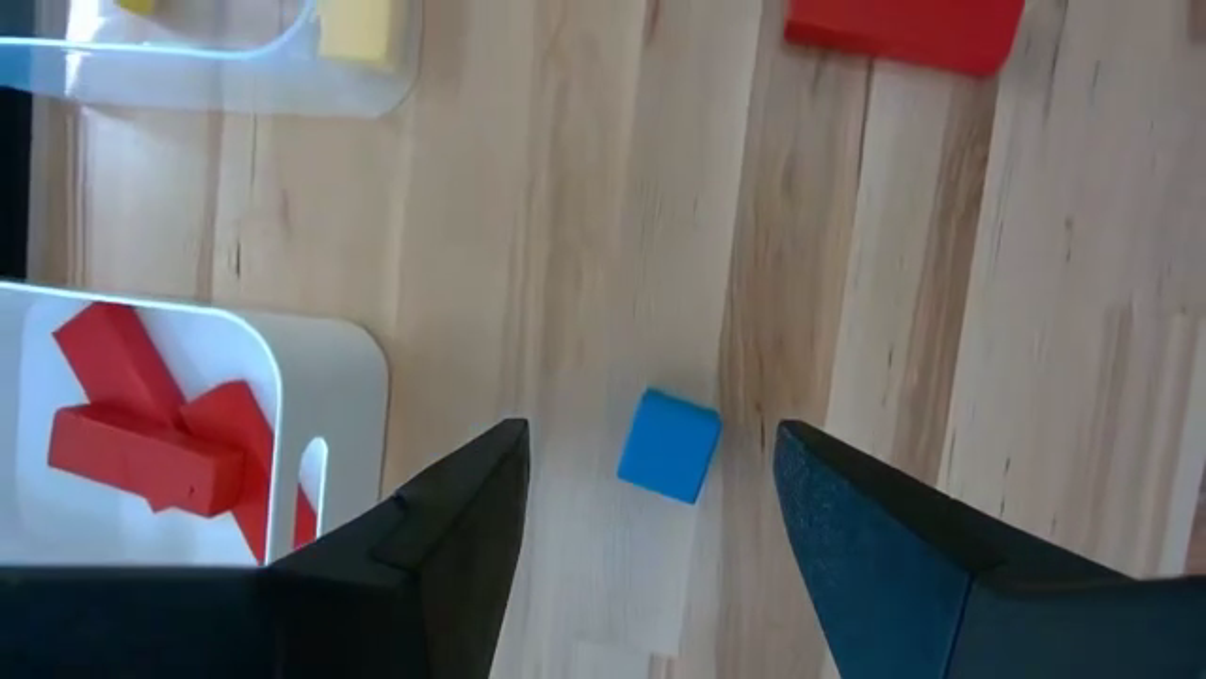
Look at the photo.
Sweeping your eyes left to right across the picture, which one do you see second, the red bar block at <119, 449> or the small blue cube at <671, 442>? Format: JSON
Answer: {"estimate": "the small blue cube"}
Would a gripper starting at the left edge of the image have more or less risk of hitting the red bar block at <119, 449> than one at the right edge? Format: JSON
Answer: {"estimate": "more"}
